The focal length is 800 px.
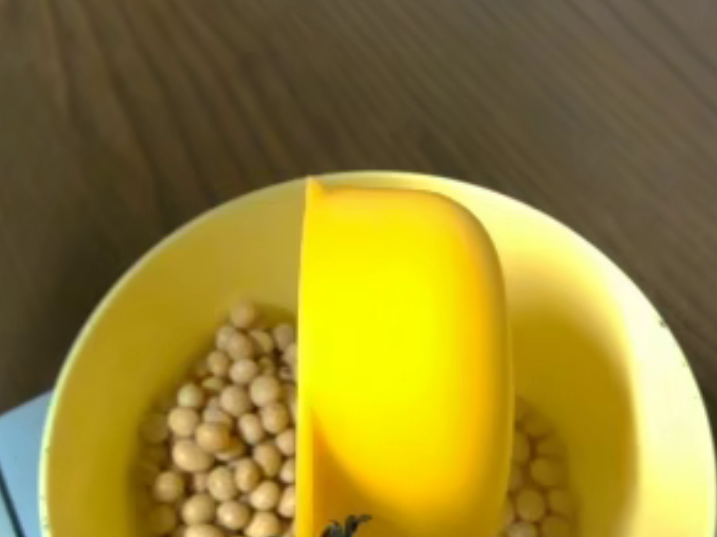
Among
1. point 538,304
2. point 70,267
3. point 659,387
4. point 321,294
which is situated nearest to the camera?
point 321,294

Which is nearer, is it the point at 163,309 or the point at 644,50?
the point at 163,309

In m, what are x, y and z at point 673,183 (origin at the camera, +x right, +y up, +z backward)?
(0.105, 0.028, -0.281)

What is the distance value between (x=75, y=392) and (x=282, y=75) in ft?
0.635

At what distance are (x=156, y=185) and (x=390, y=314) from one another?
20.0 centimetres

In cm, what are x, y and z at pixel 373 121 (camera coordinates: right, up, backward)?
(0.5, 5.3, -30.0)

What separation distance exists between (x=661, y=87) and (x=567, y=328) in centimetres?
17.1

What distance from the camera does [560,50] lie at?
12.55 inches

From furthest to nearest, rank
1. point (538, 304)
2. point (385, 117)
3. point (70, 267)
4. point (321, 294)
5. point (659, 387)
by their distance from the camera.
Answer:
1. point (385, 117)
2. point (70, 267)
3. point (538, 304)
4. point (659, 387)
5. point (321, 294)

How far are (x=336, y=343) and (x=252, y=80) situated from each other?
23.1 centimetres

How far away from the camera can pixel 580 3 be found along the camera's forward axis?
1.092 feet

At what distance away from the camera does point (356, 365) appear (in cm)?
10.2

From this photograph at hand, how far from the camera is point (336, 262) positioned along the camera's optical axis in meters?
0.107

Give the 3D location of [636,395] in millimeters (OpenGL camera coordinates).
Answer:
(52, -24, -154)

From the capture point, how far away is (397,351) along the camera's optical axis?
103 millimetres

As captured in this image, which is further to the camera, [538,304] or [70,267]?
[70,267]

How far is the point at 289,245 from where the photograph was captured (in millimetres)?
182

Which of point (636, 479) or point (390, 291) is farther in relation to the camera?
point (636, 479)

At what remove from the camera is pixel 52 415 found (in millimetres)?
146

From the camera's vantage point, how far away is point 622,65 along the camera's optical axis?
31.3 cm

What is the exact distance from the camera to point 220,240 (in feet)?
0.573

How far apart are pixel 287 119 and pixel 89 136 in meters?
0.075
